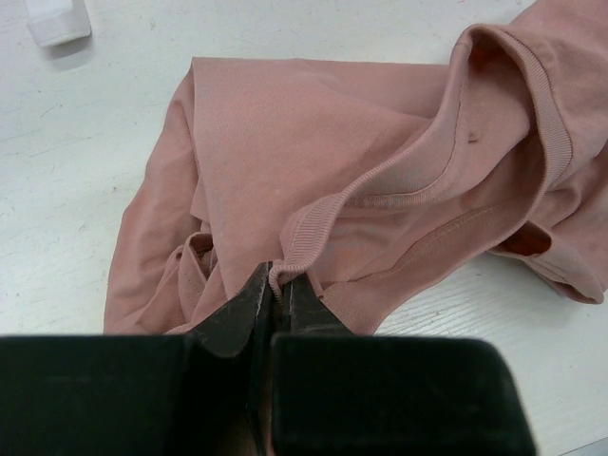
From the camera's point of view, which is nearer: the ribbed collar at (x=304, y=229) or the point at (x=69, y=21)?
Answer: The ribbed collar at (x=304, y=229)
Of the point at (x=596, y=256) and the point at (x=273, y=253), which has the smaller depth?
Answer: The point at (x=273, y=253)
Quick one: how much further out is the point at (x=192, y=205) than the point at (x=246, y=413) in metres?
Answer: Approximately 0.146 meters
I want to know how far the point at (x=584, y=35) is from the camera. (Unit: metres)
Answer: Approximately 0.187 meters
